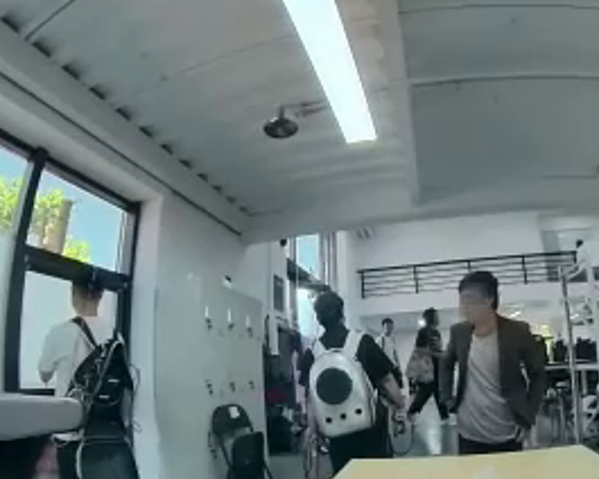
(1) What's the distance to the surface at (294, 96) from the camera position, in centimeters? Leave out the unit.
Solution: 225.2
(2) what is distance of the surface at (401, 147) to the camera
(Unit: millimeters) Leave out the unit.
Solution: 2688
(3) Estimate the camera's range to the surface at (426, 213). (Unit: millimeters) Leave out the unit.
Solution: 3156
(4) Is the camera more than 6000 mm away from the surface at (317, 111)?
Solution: No.
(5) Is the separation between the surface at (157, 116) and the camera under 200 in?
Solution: Yes.
